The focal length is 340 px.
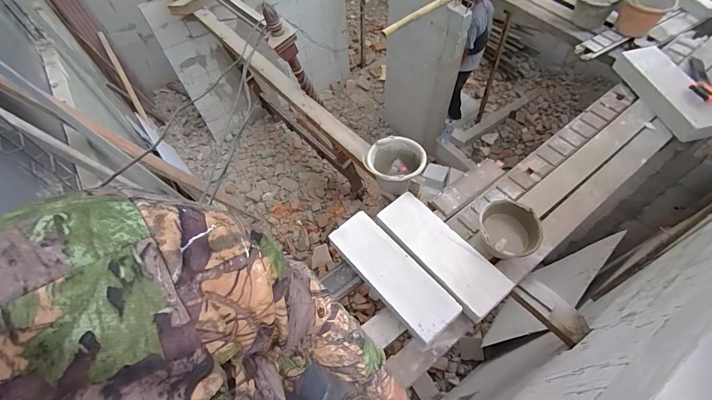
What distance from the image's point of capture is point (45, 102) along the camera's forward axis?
1689mm

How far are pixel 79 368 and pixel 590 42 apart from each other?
278.8cm

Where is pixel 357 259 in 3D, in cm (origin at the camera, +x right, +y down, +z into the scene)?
(0.9, 26.7, 152.2)

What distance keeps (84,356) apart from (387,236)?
141.7 cm

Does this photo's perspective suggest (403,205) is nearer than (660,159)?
Yes

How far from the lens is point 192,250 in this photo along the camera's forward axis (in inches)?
7.58

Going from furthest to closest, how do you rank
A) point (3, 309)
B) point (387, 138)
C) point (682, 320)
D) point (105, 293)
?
point (387, 138)
point (682, 320)
point (105, 293)
point (3, 309)

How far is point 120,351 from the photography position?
0.157m

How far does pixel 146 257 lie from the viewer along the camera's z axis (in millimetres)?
166

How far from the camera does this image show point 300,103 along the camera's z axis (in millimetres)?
2285

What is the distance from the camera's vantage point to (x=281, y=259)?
1.041ft

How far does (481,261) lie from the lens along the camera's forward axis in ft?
4.632

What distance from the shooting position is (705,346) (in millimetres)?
656

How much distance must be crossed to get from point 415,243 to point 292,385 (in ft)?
3.375

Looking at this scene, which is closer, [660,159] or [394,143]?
[394,143]

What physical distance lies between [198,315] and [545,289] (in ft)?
5.304

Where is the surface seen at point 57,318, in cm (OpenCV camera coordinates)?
(-12.4, 4.9, 14.1)

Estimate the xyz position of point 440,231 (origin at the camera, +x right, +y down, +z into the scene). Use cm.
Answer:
(37.5, 13.8, 149.6)

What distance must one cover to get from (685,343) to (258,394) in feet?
2.840

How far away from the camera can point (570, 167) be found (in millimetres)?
1716

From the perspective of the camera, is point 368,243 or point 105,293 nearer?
point 105,293

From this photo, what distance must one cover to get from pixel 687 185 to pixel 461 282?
5.886 ft

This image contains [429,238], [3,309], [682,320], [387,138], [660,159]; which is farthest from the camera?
[660,159]
